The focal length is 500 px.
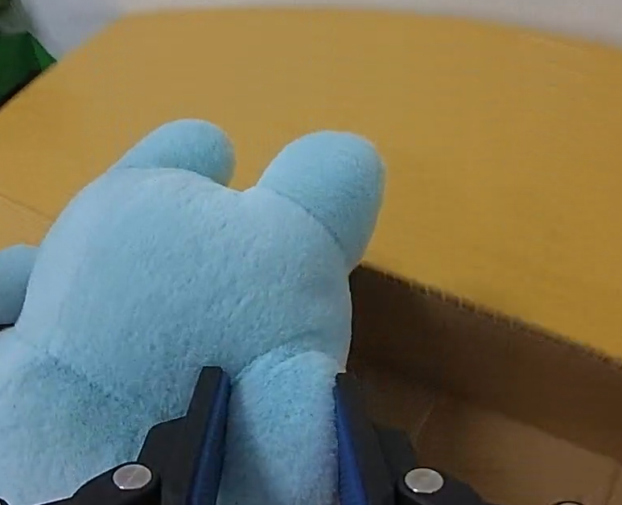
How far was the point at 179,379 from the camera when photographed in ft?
0.399

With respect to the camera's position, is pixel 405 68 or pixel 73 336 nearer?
pixel 73 336

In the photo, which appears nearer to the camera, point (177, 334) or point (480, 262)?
point (177, 334)

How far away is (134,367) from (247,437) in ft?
0.122

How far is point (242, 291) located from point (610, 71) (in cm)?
41.9

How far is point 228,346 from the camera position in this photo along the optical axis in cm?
12.2

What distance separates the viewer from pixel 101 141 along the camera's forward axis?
0.452 metres

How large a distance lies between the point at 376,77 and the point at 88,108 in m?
0.325

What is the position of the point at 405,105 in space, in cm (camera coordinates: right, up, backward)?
(7.7, 11.8, -38.4)

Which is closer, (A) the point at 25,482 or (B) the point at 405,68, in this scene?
(A) the point at 25,482

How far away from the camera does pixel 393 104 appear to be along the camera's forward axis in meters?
0.389

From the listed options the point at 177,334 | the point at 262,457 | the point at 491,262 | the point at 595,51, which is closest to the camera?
the point at 262,457

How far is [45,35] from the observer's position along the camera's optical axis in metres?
0.877

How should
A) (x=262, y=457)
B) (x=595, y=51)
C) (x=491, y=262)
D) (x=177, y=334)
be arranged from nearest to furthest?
(x=262, y=457)
(x=177, y=334)
(x=491, y=262)
(x=595, y=51)

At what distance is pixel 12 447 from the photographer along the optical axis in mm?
108

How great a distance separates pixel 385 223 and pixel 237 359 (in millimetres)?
201

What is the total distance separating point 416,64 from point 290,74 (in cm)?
11.9

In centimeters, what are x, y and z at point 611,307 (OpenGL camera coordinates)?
(16.5, -3.0, -23.5)

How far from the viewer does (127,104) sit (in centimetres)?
49.3

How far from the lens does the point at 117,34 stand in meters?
0.667

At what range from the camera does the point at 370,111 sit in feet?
1.276

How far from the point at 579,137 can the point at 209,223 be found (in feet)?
1.016

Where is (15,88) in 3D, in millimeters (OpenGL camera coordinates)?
(-647, 367, -914)
